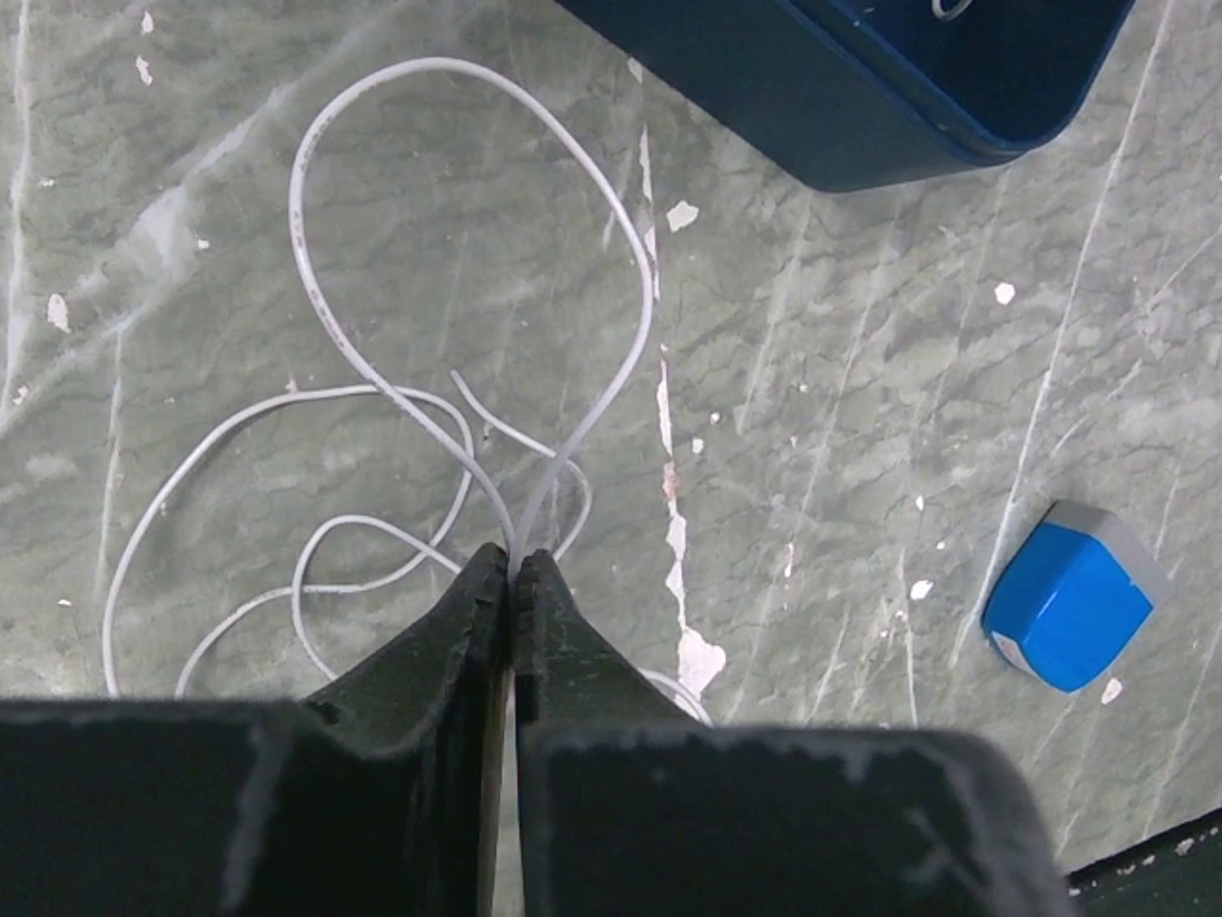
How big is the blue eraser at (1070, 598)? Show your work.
Real size ~ 5.5 cm
Edges: (1017, 665), (1127, 528)
Size in the image = sqrt((1127 - 1017)**2 + (665 - 528)**2) = 176 px
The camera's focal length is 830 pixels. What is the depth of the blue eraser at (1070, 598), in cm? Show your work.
Distance from the camera = focal length * real size / size in the image = 830 * 5.5 / 176 = 25.9 cm
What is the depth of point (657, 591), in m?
0.23
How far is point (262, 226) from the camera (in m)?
0.18
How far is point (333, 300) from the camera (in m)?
0.19
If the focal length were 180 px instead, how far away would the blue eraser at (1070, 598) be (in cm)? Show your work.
Distance from the camera = focal length * real size / size in the image = 180 * 5.5 / 176 = 5.6 cm
